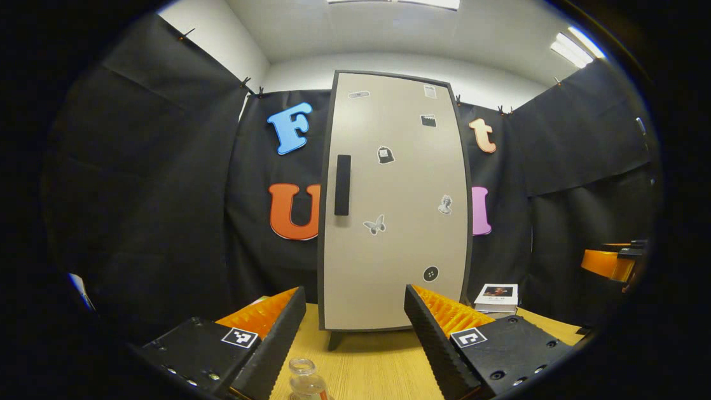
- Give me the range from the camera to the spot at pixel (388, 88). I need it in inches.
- 19.6 inches
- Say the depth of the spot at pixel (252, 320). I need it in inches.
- 3.3 inches
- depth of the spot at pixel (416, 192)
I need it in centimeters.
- 47.2 centimeters
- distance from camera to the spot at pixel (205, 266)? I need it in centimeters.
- 71.8 centimeters
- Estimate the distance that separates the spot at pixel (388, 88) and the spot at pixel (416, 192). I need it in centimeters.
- 35.0 centimeters
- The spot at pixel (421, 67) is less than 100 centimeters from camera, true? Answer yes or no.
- no
